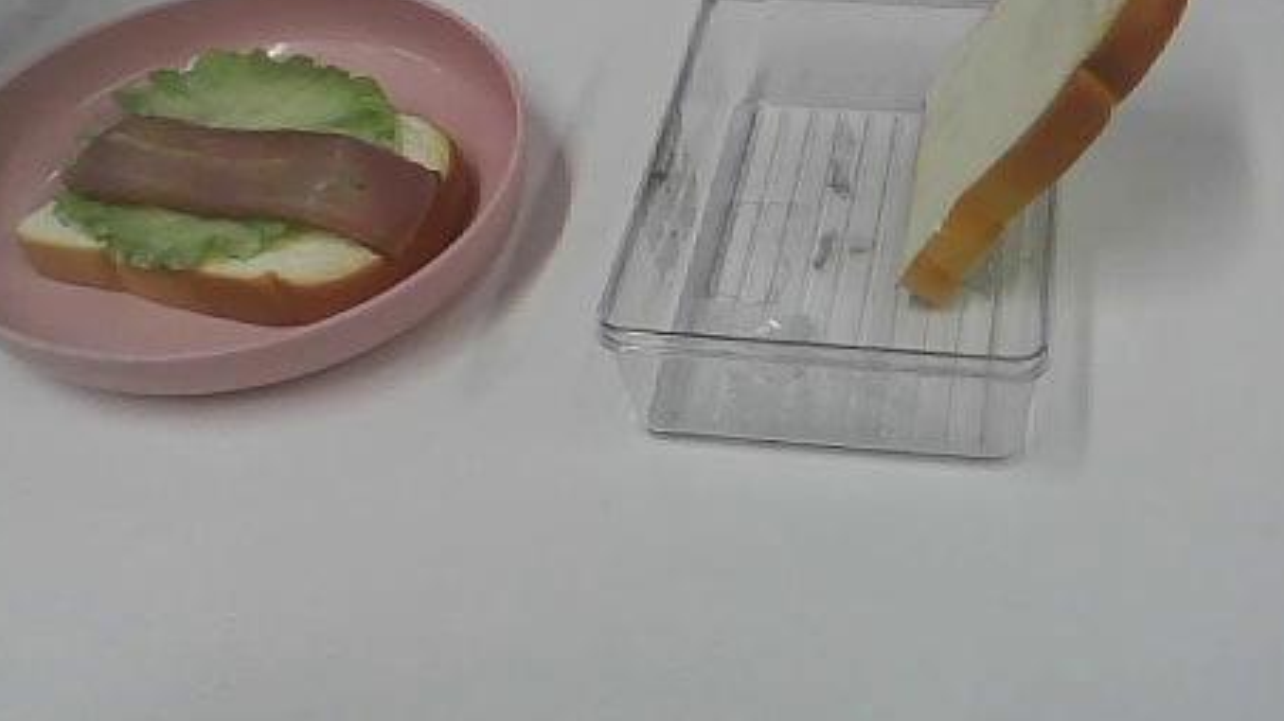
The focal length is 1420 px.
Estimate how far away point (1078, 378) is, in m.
0.457
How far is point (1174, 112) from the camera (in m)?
0.540
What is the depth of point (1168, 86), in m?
0.551
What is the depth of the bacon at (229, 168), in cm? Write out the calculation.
Real span ≈ 12.0 cm
Endpoints: (90, 140), (428, 208)
Apparent span = √((428 − 90)² + (208 − 140)²) = 345 px
Distance from the camera = focal length × real span ÷ apparent span = 1420 × 12.0 ÷ 345 = 49.4 cm
